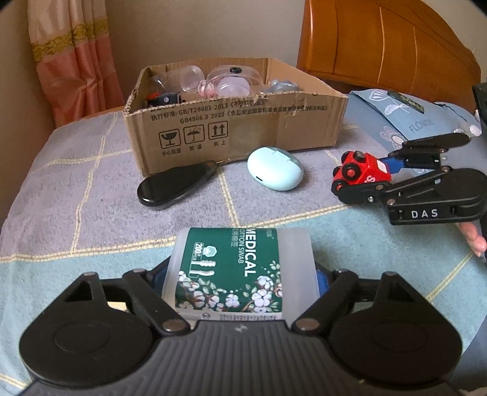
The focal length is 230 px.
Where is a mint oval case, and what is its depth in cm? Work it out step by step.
Pixel: (275, 172)
Edge pixels: (250, 155), (300, 182)
Size in the image = √((300 − 250)² + (182 − 155)²) = 57 px
Physical size ≈ 5.9 cm
Depth = focal length × physical size ÷ size in the image = 230 × 5.9 ÷ 57 = 23.8 cm
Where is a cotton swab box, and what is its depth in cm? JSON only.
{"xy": [237, 271], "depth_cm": 11.3}
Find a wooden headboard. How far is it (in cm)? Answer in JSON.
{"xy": [387, 40], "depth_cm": 62.1}
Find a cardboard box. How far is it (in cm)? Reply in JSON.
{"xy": [243, 125], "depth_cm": 22.2}
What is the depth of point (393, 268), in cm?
16.5
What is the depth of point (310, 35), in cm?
61.6
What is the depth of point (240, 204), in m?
0.21
